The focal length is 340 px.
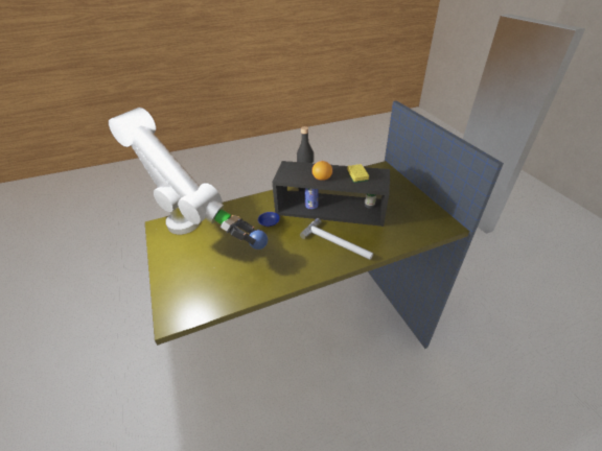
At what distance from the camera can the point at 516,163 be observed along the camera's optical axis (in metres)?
2.18

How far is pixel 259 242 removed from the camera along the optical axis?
3.750 feet

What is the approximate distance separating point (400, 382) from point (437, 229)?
91.0 centimetres

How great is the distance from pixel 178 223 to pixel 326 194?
0.64m

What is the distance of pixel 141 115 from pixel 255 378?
1390 millimetres

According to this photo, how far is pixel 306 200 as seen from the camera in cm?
141.9

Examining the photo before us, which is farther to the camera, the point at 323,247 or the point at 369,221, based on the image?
the point at 369,221

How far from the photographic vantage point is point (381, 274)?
214.4 cm

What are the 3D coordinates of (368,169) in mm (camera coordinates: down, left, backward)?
(-229, -276, -1377)

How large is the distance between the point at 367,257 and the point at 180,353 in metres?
1.31

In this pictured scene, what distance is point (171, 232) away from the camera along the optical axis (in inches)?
53.82

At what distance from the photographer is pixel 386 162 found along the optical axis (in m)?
1.74

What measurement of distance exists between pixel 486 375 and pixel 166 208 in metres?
1.78

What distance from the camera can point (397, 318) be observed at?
2052 mm

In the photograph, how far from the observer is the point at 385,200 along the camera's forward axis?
1282 mm

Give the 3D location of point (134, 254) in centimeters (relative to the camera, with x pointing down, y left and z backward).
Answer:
(21.3, 124.7, -254.3)

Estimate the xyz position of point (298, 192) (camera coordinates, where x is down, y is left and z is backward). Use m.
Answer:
(-0.151, 0.011, -1.533)

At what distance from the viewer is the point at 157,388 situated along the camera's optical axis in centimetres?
178.5

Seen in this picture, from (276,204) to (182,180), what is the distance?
1.314 ft
